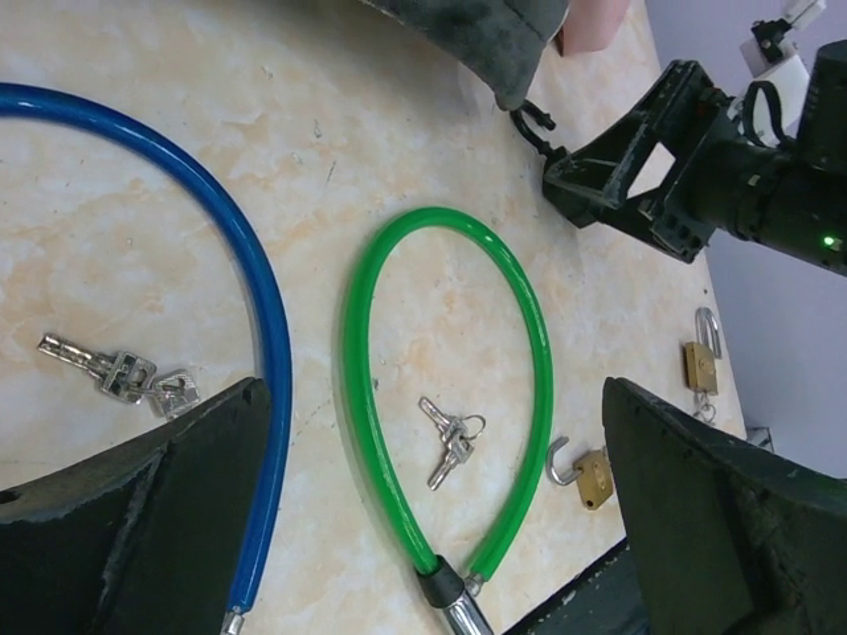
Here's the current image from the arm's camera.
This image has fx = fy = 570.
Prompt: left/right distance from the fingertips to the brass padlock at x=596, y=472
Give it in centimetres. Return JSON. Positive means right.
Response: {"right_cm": 12.2}

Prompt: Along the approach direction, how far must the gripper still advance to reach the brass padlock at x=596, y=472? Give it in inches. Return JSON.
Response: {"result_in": 4.3}

